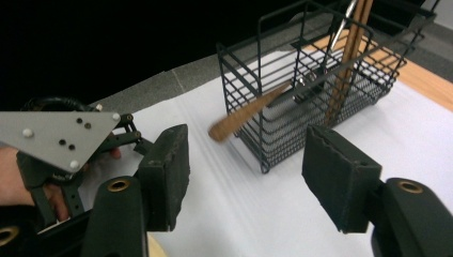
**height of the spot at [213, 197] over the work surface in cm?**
0.0 cm

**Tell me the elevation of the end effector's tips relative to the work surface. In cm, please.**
16.1 cm

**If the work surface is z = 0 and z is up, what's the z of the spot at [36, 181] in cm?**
8.7 cm

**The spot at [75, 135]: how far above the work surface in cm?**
12.1 cm

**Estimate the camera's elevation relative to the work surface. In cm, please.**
25.4 cm

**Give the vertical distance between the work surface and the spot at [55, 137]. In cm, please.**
12.7 cm

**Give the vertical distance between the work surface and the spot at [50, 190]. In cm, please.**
6.4 cm

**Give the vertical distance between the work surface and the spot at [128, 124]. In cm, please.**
4.9 cm

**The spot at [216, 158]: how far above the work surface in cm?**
0.0 cm

